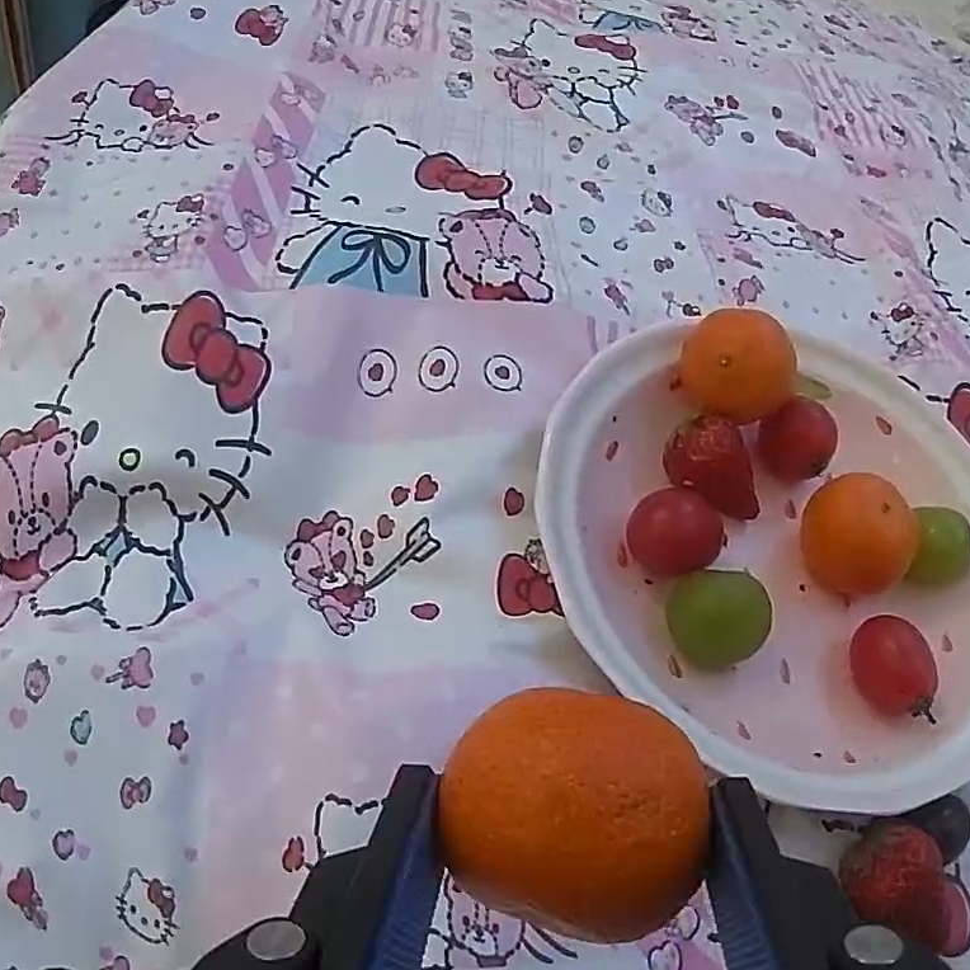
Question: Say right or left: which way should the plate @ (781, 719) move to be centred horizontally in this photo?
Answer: left

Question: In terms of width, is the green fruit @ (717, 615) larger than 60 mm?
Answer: no

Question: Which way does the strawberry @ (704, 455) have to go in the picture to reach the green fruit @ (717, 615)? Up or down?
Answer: down

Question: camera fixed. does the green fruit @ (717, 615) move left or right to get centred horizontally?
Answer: left

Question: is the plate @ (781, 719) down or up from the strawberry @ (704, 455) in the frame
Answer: down

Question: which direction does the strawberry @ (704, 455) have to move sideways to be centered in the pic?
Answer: left

